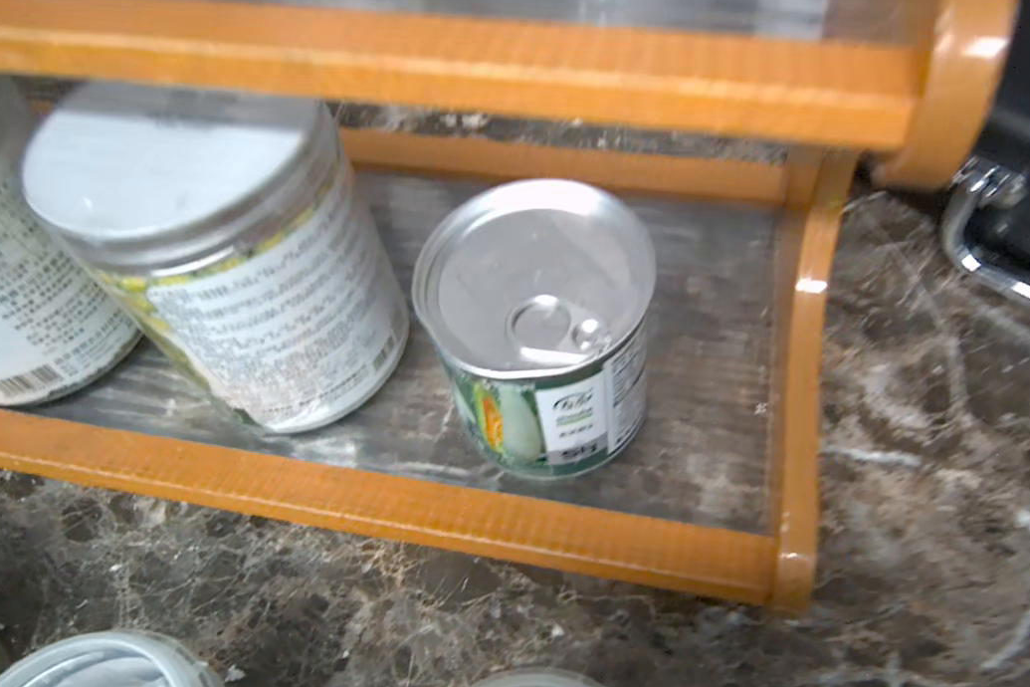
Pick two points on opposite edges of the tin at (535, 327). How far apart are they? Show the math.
Actual size ≈ 6.8 cm
Opposite edges: (419, 318), (646, 336)
Size in the image = √((646 − 419)² + (336 − 318)²) = 228 px
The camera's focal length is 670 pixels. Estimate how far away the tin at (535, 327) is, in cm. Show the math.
Distance from the camera = focal length × actual size / size in the image = 670 × 6.8 / 228 = 20.0 cm
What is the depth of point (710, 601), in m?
0.23
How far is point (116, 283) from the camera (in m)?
0.19
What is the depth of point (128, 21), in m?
0.14
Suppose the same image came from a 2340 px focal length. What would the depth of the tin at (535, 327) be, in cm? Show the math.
Distance from the camera = focal length × actual size / size in the image = 2340 × 6.8 / 228 = 69.8 cm
